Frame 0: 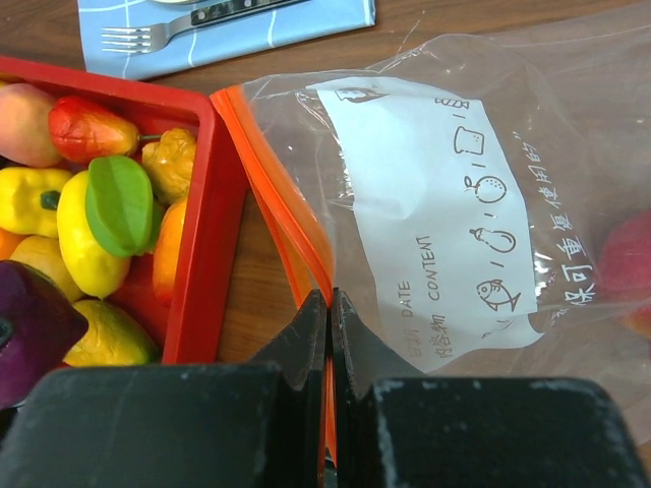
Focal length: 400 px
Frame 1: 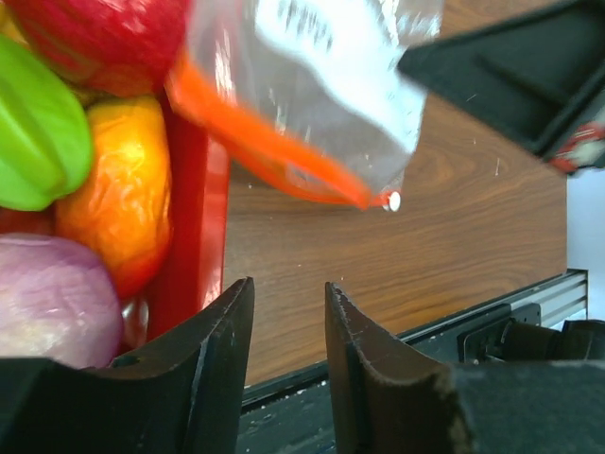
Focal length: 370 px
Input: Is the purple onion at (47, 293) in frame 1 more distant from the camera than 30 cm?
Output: Nope
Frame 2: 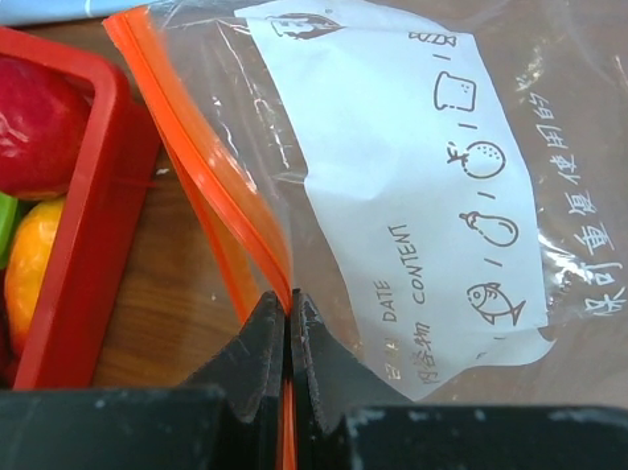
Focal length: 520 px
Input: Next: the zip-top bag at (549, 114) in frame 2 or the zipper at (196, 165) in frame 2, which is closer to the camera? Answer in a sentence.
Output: That would be the zipper.
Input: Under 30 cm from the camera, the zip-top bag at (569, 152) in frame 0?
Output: Yep
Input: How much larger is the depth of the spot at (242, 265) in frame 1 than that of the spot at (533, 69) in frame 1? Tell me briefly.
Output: About 11.6 cm further away.
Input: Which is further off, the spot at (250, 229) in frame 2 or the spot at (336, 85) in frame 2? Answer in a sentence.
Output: The spot at (336, 85) in frame 2 is further.
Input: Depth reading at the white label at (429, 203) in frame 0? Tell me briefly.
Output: 21.0 cm from the camera.
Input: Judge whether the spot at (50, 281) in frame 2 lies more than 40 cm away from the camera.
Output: Nope
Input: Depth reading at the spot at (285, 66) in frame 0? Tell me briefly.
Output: 32.7 cm.
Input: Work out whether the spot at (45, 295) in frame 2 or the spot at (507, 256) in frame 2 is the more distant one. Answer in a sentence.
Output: The spot at (45, 295) in frame 2 sits farther back.
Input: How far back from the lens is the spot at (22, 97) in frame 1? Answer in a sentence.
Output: I'd estimate 14.9 cm.
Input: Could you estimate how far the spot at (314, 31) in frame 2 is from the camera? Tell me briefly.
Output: 21.3 cm.
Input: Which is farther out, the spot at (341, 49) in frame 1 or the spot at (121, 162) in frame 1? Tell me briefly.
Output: the spot at (121, 162) in frame 1
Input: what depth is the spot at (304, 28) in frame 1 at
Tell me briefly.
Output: Depth: 13.6 cm.
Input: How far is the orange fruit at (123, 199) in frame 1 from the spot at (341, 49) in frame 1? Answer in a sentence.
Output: It comes to 12.4 cm.
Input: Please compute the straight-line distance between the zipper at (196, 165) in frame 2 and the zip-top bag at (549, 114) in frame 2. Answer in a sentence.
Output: I get 20.5 cm.
